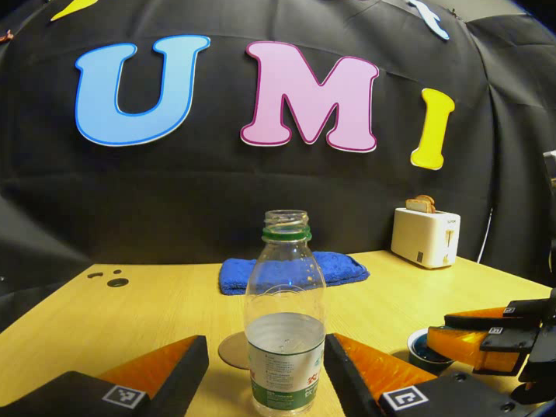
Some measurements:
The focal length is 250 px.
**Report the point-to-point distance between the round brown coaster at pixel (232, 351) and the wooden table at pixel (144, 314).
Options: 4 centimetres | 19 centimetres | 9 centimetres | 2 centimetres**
19 centimetres

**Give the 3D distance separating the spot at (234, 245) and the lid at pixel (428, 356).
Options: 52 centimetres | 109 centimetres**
52 centimetres

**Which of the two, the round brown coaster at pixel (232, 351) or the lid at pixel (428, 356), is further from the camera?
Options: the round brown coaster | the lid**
the round brown coaster

